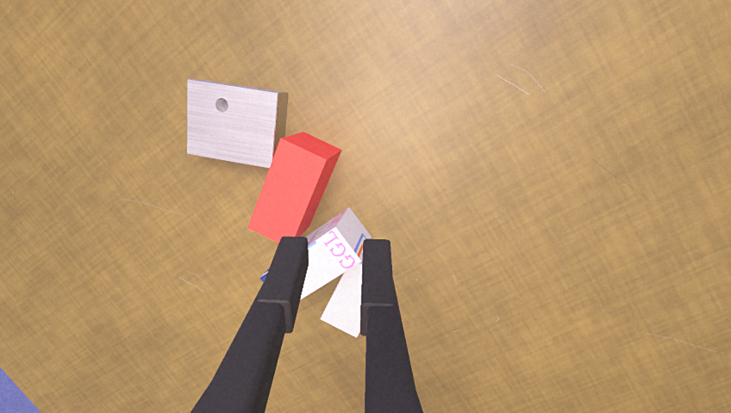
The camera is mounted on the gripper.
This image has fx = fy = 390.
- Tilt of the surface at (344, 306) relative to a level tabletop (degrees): 0
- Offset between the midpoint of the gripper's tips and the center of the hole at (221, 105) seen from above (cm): 11.0
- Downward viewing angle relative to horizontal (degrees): 72
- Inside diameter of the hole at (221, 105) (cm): 0.9
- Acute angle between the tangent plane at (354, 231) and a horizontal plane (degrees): 90
